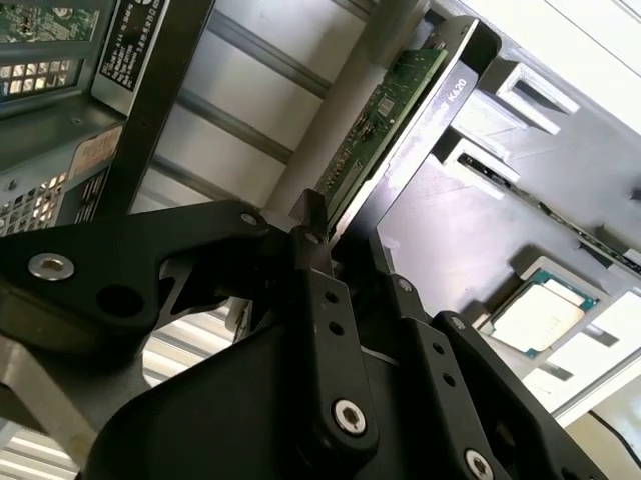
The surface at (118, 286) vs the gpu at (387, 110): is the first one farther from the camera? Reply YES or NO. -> NO.
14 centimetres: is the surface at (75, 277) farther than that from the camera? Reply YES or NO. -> NO.
